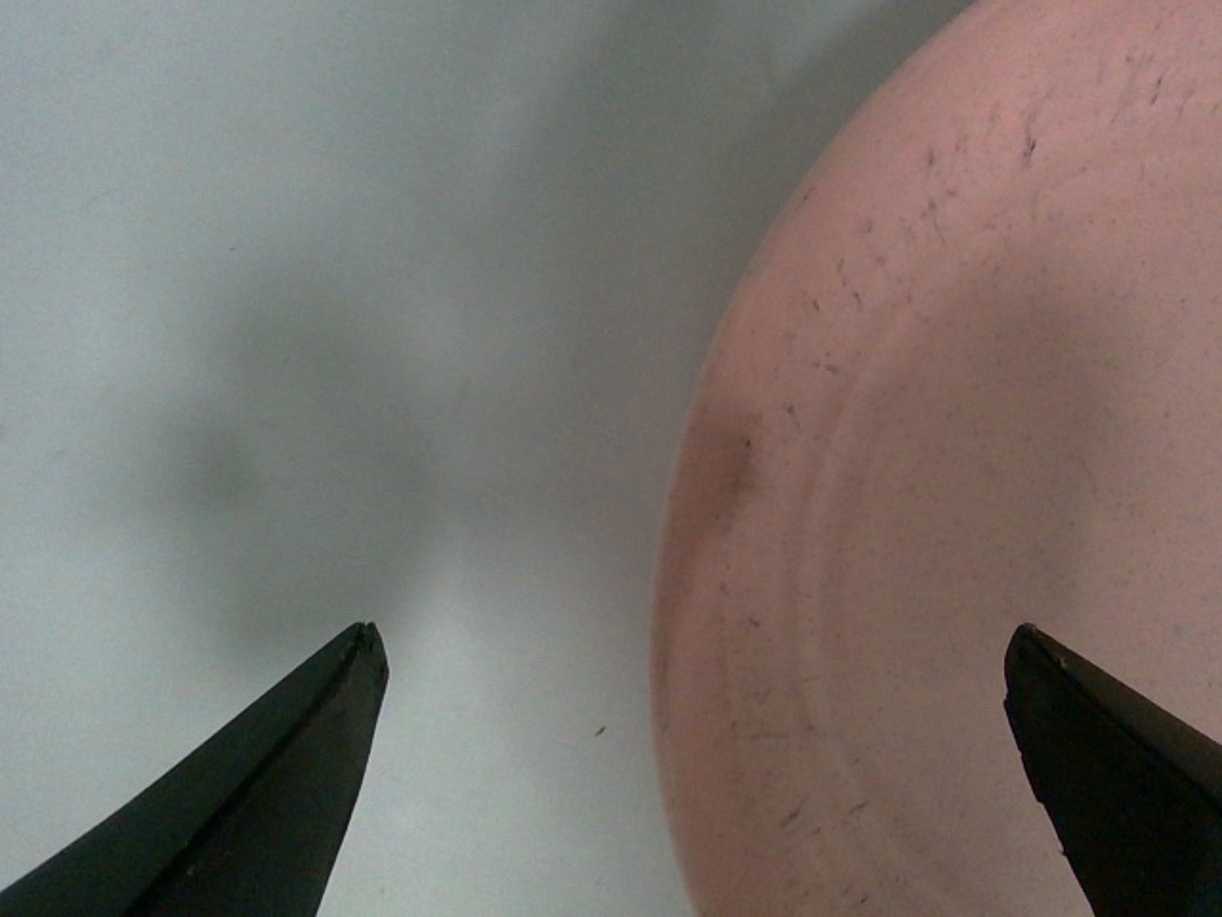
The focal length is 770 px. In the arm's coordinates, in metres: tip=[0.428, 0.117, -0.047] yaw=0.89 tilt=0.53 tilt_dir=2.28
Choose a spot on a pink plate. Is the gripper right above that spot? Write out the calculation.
Pink plate: at (955, 480)
Spot straight below the gripper: (640, 592)
Offset right in the image ~ 0.055 m
Offset up in the image ~ 0.020 m
Image right, in the arm's axes = (cos(yaw), sin(yaw)) = (cos(0.89), sin(0.89)) = (0.629, 0.777)
Image up, in the arm's axes = (-sin(yaw), cos(yaw)) = (-0.777, 0.629)
Move = offset right * image right + offset up * image up = 0.055 * (0.629, 0.777) + 0.020 * (-0.777, 0.629) = (0.019, 0.055) m
New position = tip + move = (0.428, 0.117) + (0.019, 0.055) = (0.447, 0.172) m
Distance to move = sqrt(0.019**2 + 0.055**2) = 0.058 m
Lined up (within 0.02 m)? 0.058 >= 0.02, so no
